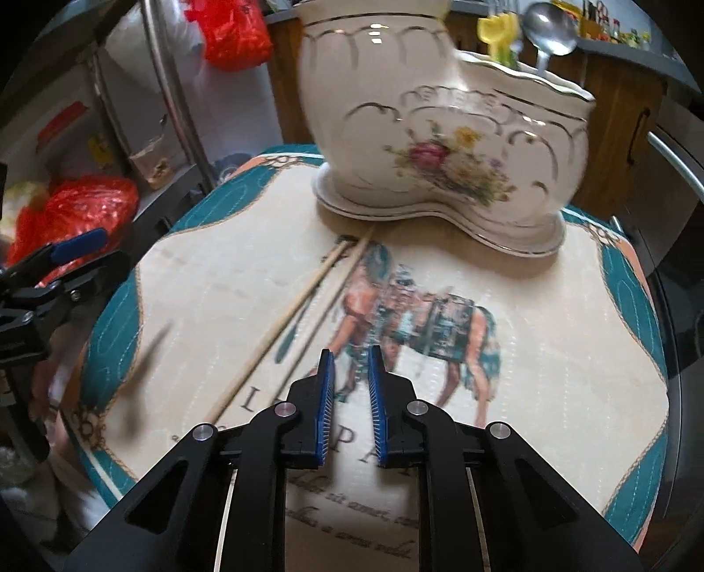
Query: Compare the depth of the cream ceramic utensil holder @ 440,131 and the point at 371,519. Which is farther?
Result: The cream ceramic utensil holder @ 440,131.
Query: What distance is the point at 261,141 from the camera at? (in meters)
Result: 1.010 m.
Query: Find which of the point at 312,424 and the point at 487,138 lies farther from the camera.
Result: The point at 487,138.
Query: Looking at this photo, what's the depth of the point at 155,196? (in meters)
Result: 0.363 m.
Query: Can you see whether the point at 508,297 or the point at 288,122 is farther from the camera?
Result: The point at 288,122.
